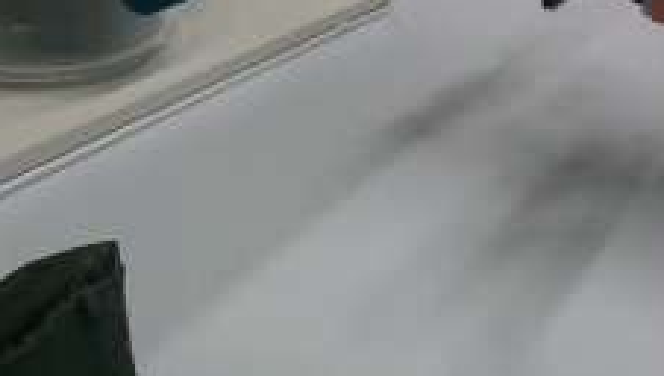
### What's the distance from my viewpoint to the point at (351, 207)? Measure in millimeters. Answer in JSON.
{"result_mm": 263}

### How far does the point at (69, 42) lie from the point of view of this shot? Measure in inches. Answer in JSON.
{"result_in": 9.9}

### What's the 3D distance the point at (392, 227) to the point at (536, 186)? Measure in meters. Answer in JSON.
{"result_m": 0.084}

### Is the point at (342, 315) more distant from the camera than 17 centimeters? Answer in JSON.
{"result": true}

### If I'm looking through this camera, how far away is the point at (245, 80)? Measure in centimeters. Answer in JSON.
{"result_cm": 31.7}

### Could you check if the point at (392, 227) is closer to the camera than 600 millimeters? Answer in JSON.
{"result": true}

